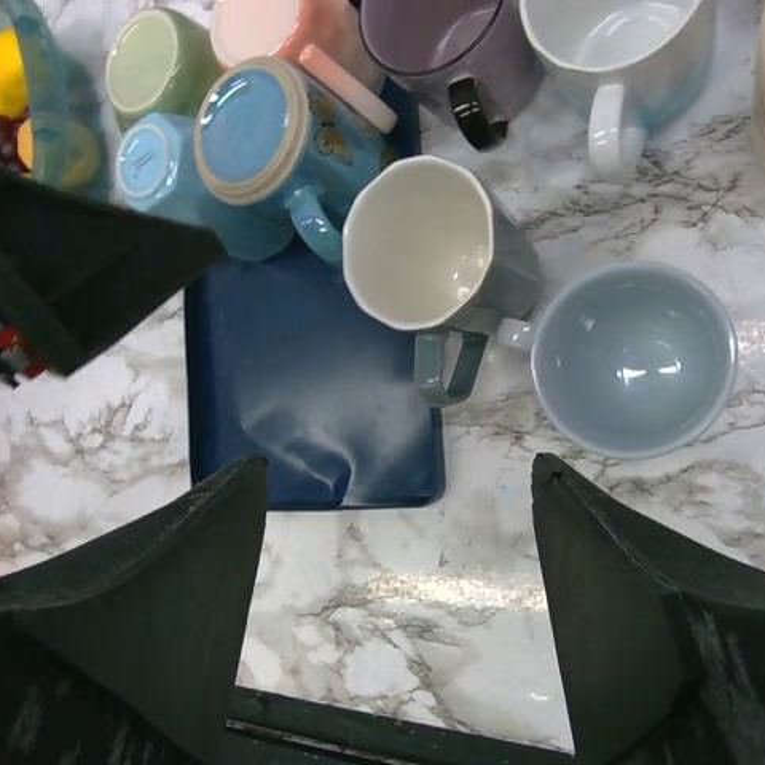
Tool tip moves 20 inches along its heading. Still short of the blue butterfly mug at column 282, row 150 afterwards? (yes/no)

no

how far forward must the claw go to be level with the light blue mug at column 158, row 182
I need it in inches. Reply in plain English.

The light blue mug at column 158, row 182: 10.3 inches.

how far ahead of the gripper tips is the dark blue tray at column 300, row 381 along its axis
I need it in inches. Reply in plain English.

Approx. 8.7 inches.

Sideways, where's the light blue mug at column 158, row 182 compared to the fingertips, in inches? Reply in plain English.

Estimate: 6.1 inches left.

